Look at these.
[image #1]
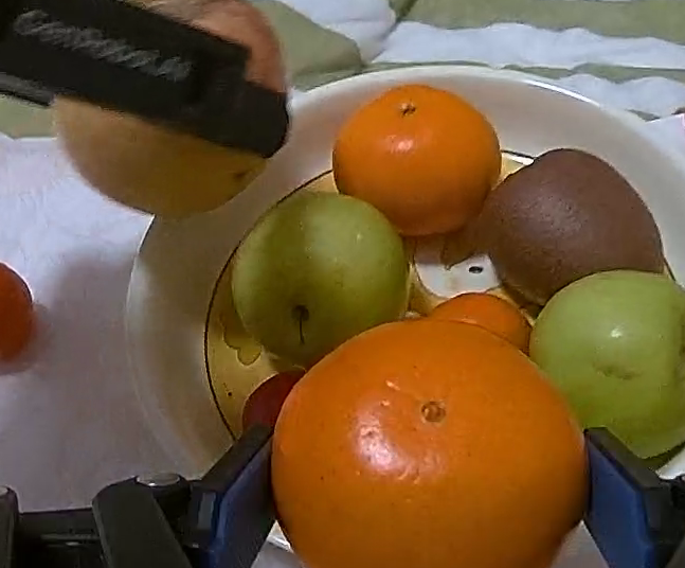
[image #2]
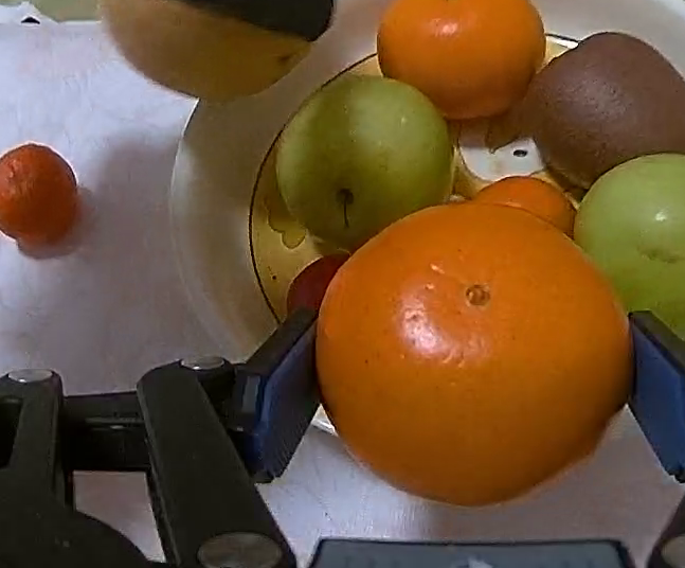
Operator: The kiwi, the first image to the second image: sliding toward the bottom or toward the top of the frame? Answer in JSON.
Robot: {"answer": "toward the top"}
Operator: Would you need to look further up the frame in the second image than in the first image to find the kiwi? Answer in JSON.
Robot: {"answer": "yes"}
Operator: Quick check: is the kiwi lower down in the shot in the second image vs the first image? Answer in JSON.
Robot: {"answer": "no"}
